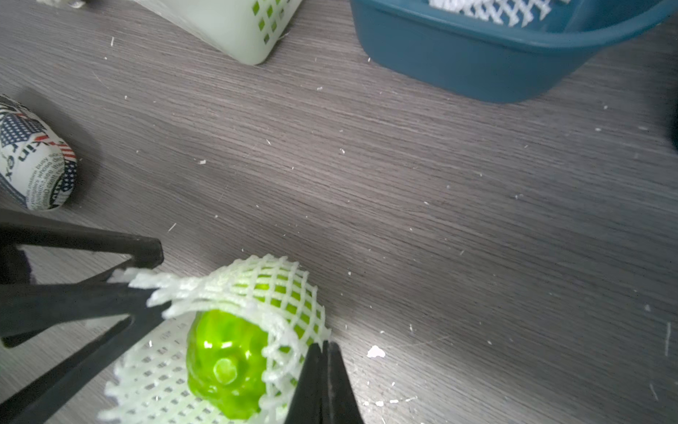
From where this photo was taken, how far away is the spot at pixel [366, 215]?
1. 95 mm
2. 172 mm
2. 172 mm
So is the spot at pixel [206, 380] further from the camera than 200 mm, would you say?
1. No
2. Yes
1. No
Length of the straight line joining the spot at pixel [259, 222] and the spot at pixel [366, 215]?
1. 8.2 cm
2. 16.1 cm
1. 8.2 cm
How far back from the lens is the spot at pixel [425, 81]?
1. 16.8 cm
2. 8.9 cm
1. 16.8 cm
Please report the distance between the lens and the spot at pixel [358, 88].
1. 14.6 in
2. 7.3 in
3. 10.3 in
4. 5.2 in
2. 7.3 in
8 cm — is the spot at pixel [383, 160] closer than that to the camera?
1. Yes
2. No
2. No
